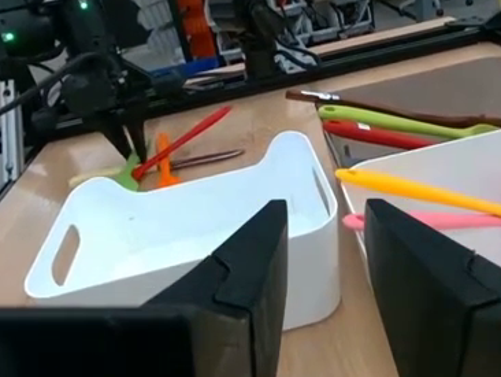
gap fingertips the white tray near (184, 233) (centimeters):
30.4
